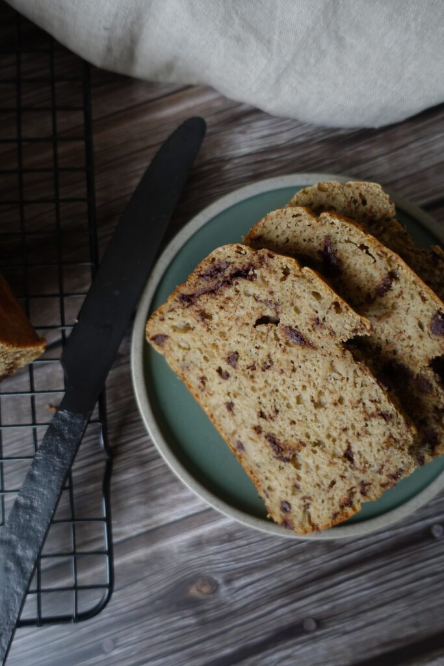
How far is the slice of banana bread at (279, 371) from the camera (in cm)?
43.8
